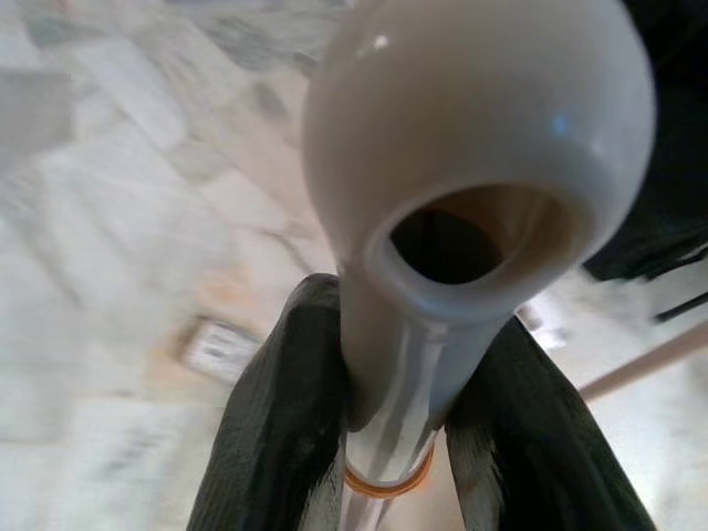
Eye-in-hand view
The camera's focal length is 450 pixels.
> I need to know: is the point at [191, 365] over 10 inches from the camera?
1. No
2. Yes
2
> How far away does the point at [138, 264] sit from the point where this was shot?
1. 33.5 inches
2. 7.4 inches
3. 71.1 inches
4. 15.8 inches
1
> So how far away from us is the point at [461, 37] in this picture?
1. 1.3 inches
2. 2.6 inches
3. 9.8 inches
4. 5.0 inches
2
